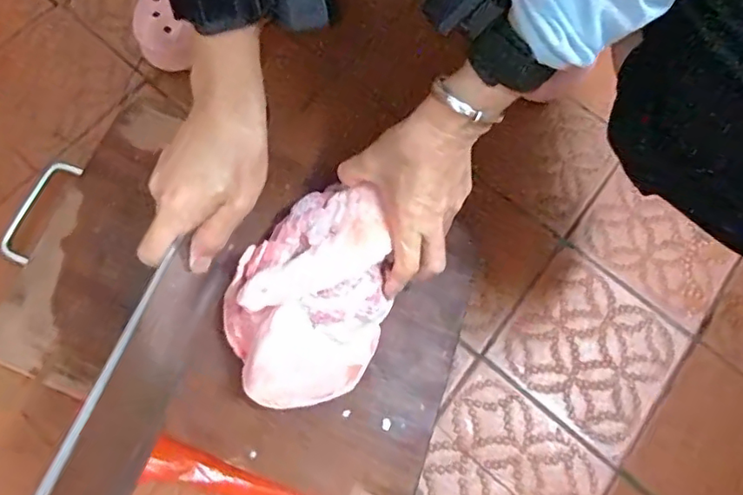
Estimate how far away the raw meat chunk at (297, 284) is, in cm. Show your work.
Edges: (309, 193), (309, 406)
True size ~ 16.8 cm
Size in pixels = 406 - 193 = 213 px
Focal length ~ 560 px
Distance from the camera = focal length * true size / size in pixels = 560 * 16.8 / 213 = 44.2 cm
